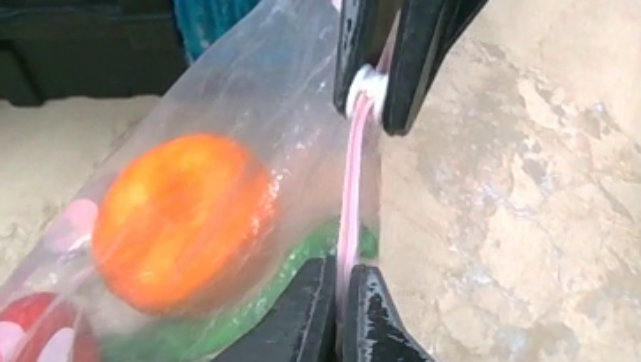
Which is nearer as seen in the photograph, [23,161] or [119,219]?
[119,219]

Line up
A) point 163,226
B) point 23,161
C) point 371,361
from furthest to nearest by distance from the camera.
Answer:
point 23,161 → point 163,226 → point 371,361

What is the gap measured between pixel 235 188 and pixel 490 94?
0.275 m

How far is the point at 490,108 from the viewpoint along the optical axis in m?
0.532

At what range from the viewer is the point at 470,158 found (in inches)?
19.96

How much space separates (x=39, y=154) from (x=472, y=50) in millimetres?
318

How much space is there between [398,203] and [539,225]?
0.296ft

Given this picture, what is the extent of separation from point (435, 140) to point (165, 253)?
25.1 centimetres

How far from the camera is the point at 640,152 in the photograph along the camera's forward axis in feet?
1.637

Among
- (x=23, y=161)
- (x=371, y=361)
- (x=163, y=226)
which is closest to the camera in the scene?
(x=371, y=361)

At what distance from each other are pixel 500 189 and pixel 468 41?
14.0 cm

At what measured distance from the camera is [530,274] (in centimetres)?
45.1

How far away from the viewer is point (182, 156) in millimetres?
332

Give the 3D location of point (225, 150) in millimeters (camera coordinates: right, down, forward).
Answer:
(-40, -13, 328)

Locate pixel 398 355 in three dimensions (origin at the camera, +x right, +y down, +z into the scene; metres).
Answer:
(0.010, 0.022, 0.096)

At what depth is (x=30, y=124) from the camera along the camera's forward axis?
1.818ft

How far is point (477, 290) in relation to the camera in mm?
448

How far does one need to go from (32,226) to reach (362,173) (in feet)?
1.249

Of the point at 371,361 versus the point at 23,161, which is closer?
the point at 371,361

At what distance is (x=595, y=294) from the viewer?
0.440 m

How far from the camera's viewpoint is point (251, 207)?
0.320 meters

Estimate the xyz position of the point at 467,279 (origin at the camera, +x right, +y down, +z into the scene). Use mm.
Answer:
(88, 59, 452)
